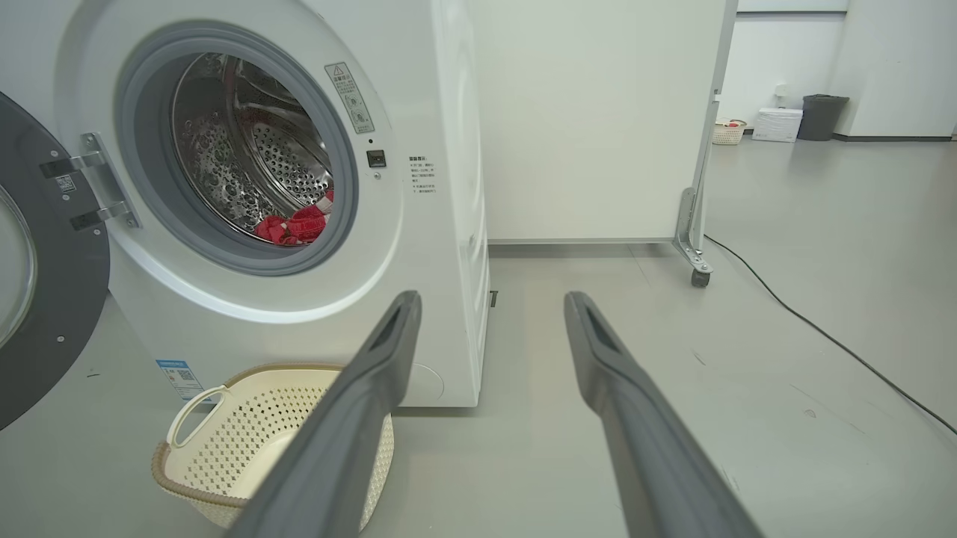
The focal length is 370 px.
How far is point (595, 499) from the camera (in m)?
0.540
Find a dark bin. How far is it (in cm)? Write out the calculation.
Position in the image: (822, 116)
Opposite edges: (819, 140), (826, 95)
Span in the image = sqrt((826 - 819)^2 + (140 - 95)^2) = 46 px
Physical span ≈ 30.2 cm
Distance from the camera = focal length * physical span / span in the image = 370 * 30.2 / 46 = 242.9 cm
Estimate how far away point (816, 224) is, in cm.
136.0
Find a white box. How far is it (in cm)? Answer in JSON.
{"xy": [777, 125], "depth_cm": 264.1}
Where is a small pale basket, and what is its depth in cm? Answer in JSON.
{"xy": [727, 133], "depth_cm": 261.8}
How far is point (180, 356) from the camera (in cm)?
63.4
